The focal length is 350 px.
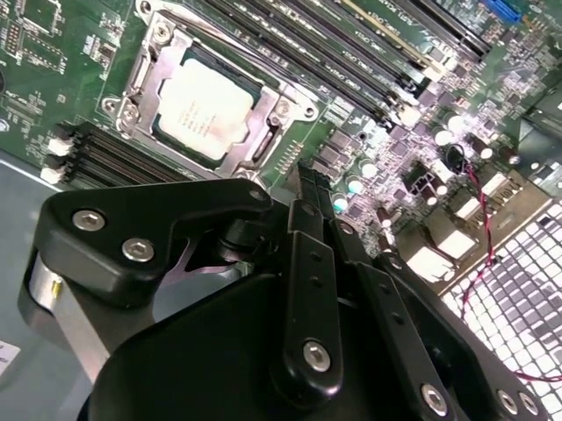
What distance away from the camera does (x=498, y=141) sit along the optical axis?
187 mm

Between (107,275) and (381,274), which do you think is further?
(381,274)

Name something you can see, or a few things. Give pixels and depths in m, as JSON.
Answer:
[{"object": "motherboard", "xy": [440, 132], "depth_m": 0.179}, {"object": "cpu", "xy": [203, 107], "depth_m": 0.180}]

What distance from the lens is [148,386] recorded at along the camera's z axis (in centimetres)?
5.2

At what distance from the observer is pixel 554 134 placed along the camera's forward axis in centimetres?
16.8

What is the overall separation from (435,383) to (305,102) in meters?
0.15

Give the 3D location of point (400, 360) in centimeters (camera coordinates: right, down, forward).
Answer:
(2.4, 3.1, 6.9)

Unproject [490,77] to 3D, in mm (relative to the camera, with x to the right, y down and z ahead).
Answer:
(105, -65, 172)

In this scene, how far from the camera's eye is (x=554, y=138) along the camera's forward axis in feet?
0.56

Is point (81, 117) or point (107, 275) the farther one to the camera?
point (81, 117)

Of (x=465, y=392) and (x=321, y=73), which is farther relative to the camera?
(x=321, y=73)

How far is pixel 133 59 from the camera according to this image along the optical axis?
17.8 cm

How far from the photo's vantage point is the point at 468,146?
0.624 feet

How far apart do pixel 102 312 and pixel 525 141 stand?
0.21m

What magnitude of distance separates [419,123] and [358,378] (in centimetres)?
15.1

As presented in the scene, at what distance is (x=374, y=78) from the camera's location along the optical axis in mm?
173

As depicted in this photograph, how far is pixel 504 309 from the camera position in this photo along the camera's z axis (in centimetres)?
16.0

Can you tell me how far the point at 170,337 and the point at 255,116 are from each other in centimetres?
14.0
